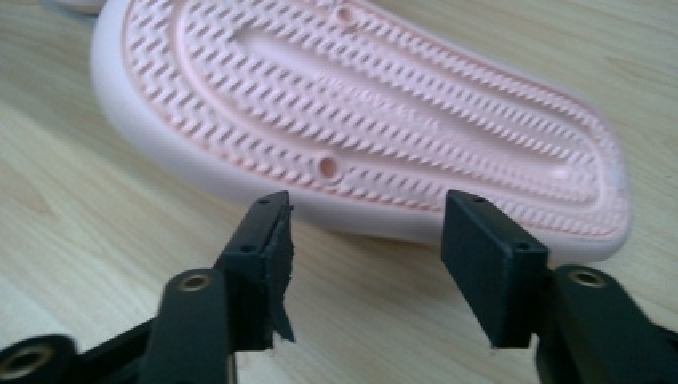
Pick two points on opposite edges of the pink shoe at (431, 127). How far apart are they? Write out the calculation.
Actual size ≈ 25.1 cm
Opposite edges: (94, 79), (620, 154)
Size in the image = √((620 − 94)² + (154 − 79)²) = 531 px
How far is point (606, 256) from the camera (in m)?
0.176
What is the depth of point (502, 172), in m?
0.163
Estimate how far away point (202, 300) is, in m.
0.060
